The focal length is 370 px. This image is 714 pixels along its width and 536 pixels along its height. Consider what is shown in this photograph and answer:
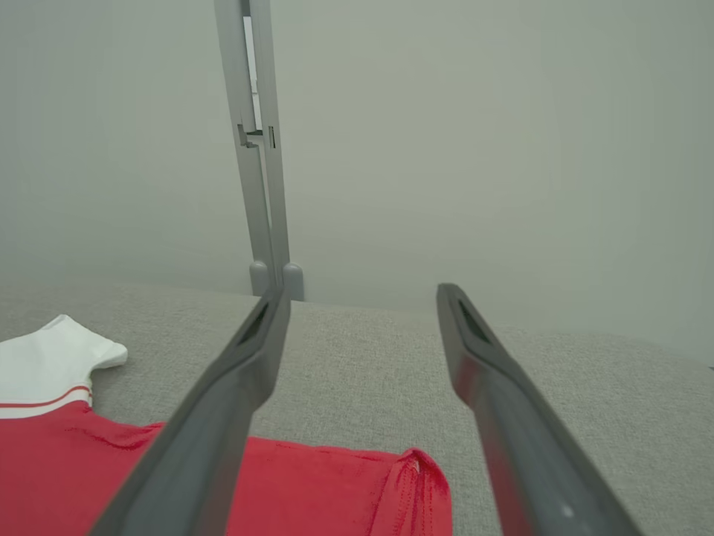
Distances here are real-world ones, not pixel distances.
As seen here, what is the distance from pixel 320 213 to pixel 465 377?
0.613 metres

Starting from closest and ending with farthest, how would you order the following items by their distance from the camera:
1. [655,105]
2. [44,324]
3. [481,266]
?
[44,324], [655,105], [481,266]

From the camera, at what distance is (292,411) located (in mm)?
286

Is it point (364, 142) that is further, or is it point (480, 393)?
point (364, 142)

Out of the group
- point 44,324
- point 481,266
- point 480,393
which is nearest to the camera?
point 480,393

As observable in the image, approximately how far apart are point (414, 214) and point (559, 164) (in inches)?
9.53

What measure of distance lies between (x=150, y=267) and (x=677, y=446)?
0.873 m

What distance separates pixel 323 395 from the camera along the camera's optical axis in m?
0.301

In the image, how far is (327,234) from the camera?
69.9 centimetres

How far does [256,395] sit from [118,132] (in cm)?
74.1

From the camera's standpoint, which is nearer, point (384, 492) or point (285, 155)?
point (384, 492)

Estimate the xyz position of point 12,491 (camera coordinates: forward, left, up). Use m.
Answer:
(0.219, 0.220, -0.143)

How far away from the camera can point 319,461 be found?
247 millimetres

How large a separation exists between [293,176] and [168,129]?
0.761 ft

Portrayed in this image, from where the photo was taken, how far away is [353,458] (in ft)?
0.823

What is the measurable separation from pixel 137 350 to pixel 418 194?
18.82 inches

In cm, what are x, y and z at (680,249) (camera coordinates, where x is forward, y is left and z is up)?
(63.5, -56.5, 3.3)

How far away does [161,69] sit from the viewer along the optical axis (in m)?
0.580

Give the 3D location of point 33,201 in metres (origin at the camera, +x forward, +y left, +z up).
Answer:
(0.731, 0.675, 0.139)

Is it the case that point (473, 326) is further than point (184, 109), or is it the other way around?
point (184, 109)

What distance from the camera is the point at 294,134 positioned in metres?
0.611

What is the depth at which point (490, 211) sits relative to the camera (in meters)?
0.639

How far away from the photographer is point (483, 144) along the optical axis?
0.584 metres
